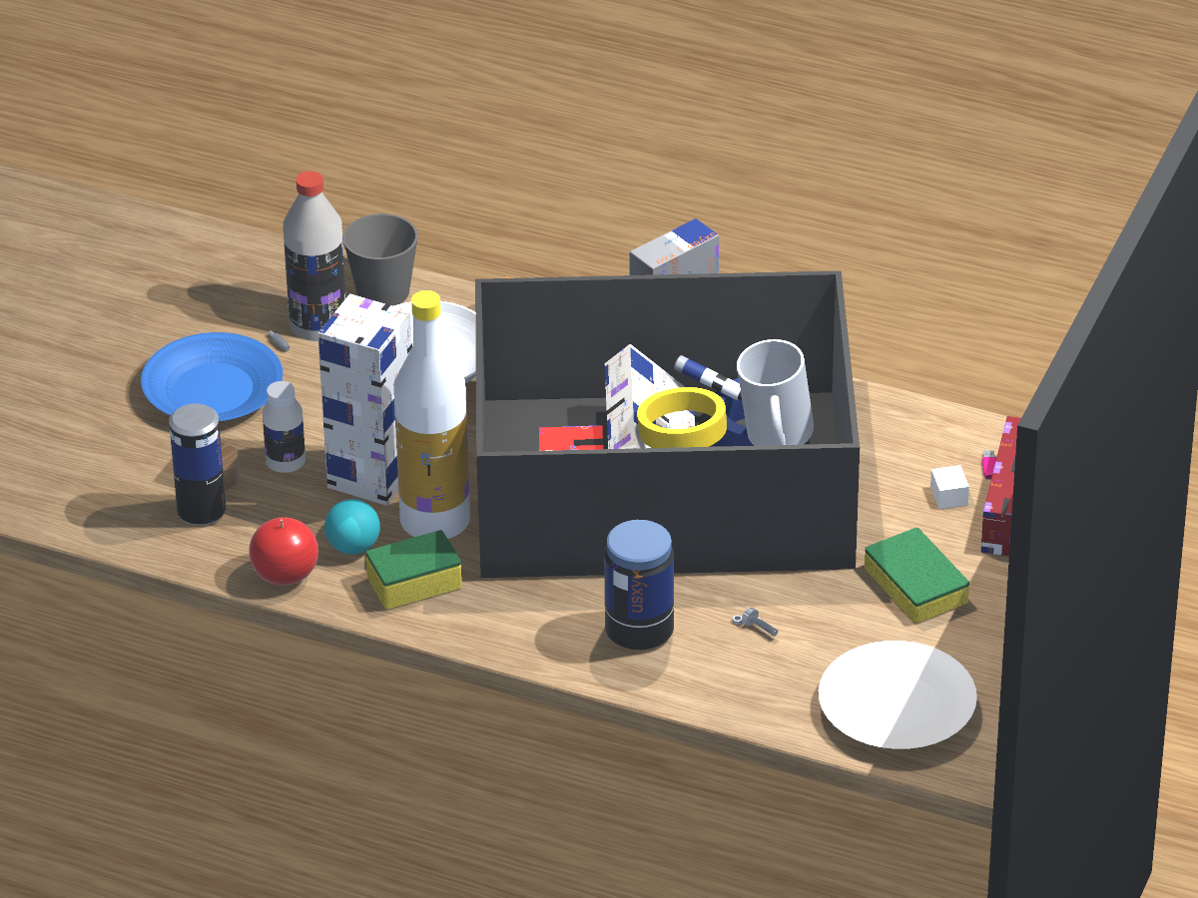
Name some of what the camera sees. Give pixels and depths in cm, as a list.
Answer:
- bottle (312,257): 518.0 cm

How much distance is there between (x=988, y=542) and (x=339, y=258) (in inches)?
31.96

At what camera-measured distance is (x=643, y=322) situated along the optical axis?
16.743 feet

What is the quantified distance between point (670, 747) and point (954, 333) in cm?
89.8

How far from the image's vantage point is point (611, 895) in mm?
5488

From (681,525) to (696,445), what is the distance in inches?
3.56

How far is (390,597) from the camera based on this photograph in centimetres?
489.8

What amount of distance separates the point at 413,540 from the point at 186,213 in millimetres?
694

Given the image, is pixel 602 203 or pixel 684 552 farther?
pixel 602 203

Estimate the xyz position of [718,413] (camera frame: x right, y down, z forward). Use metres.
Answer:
(0.127, -0.038, 4.950)

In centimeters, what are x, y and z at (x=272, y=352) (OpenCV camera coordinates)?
(-36.7, -10.8, 520.9)

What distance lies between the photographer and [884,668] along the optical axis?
4.821 meters

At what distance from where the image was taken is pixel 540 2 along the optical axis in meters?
6.905

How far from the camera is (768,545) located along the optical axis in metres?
4.927

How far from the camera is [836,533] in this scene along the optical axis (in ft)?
16.136

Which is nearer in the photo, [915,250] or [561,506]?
[561,506]

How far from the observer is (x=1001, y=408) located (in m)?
6.171

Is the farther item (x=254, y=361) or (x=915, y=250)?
(x=915, y=250)
